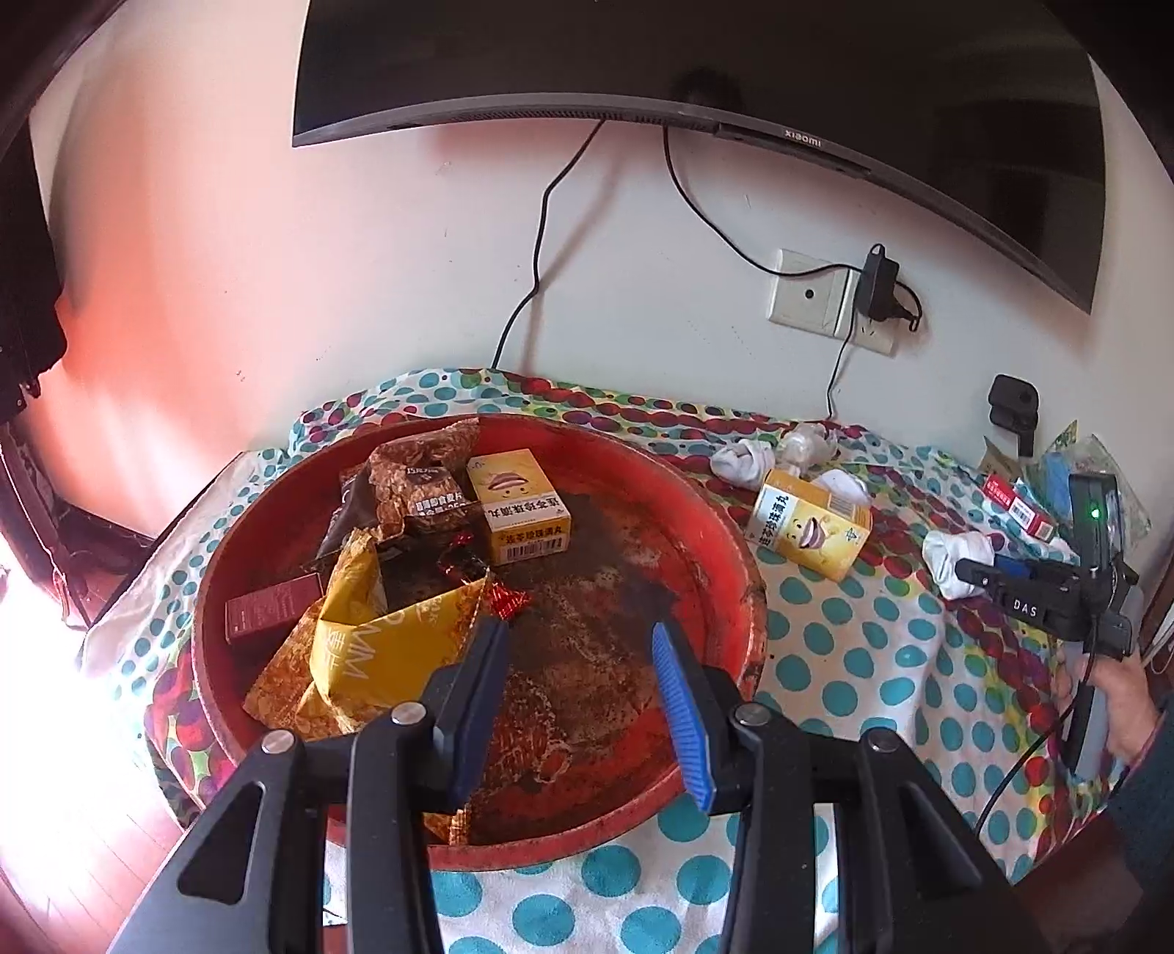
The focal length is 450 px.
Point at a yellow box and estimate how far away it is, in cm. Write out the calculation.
Position in the image: (517, 505)
Edges: (483, 514), (557, 493)
Size in pixels = √((557 - 483)² + (514 - 493)²) = 77 px
Physical size ≈ 5.2 cm
Depth = focal length · physical size / size in pixels = 450 · 5.2 / 77 = 30.4 cm
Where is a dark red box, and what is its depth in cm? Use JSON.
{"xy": [271, 605], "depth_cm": 19.8}
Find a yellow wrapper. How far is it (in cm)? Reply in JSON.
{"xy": [382, 646], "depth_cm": 15.5}
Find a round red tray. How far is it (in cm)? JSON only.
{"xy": [734, 557], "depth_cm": 25.5}
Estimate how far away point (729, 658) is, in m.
0.22
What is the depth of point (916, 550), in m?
0.32
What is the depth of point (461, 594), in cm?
17.9
